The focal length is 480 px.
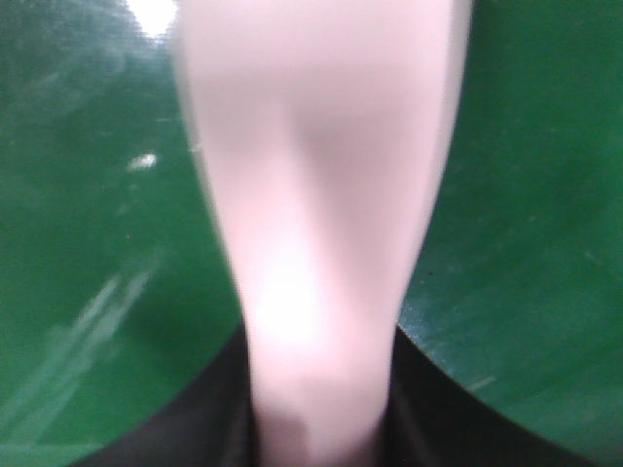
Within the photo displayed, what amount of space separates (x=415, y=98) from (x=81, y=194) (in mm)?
94

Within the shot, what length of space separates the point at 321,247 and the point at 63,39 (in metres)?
0.086

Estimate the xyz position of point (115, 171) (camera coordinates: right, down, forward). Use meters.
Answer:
(-0.054, -0.013, 0.133)

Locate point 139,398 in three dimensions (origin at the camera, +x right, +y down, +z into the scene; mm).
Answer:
(-59, 62, 165)

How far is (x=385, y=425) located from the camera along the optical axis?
0.327 feet

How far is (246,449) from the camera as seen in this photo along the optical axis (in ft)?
0.300

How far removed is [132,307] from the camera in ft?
0.492

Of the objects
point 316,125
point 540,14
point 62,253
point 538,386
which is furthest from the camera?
point 538,386

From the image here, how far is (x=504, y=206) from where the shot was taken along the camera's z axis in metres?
0.141

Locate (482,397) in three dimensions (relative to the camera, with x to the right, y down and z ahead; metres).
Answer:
(0.069, 0.073, 0.197)

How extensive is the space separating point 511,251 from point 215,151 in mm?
93

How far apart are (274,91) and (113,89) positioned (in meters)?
0.058

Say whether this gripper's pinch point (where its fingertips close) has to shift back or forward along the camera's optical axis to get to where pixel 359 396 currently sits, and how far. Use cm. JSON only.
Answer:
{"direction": "back", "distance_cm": 3.3}

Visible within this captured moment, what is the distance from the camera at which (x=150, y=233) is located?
0.462ft

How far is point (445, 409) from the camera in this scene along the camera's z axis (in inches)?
2.83

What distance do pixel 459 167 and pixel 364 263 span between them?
0.060m

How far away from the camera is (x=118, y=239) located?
14.1 cm

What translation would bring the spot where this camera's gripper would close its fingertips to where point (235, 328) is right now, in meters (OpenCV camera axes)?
(-0.029, 0.011, 0.059)

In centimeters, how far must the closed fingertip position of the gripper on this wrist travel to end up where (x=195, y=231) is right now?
4.8

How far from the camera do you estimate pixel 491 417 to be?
0.070 meters

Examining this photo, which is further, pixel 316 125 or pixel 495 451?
pixel 316 125

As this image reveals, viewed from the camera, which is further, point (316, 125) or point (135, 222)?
point (135, 222)

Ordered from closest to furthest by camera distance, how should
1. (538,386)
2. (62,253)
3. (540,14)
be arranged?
(540,14)
(62,253)
(538,386)

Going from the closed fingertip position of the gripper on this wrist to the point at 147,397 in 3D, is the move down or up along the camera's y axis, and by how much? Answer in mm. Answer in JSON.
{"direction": "down", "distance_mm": 32}

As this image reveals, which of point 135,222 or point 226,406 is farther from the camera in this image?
point 135,222

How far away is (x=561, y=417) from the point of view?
6.83 inches

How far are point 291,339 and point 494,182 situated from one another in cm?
8.3
